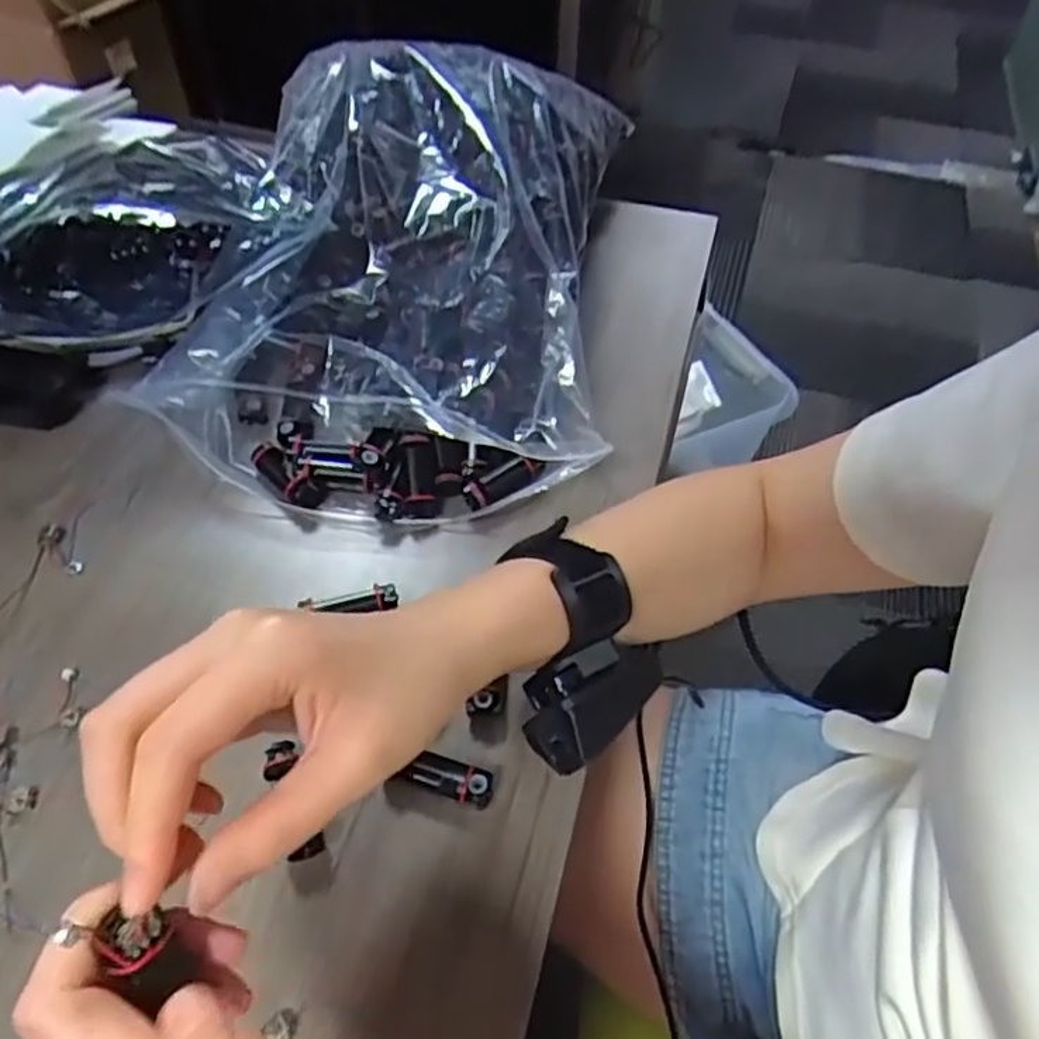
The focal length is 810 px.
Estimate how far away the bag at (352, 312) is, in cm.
52.5
